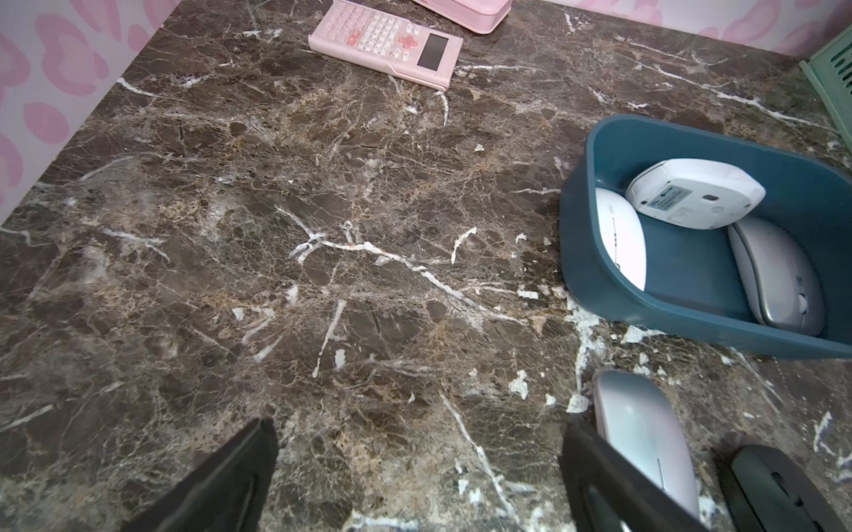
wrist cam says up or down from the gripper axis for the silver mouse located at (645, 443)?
Down
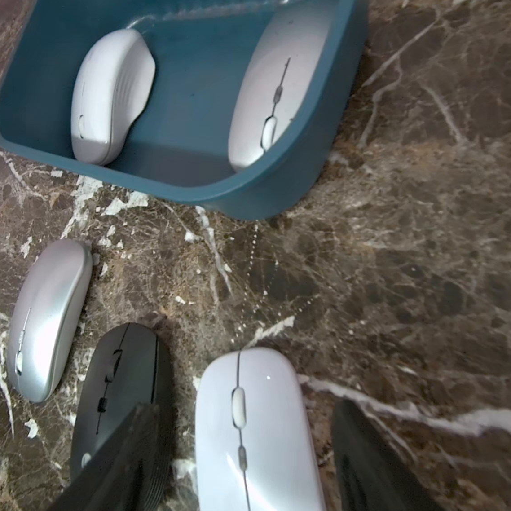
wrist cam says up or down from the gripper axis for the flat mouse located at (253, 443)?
Down
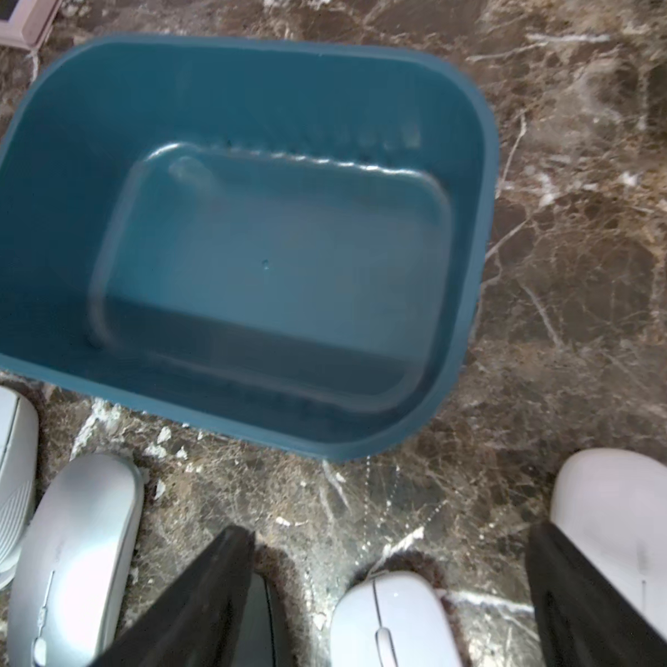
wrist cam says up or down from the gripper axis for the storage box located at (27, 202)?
Up
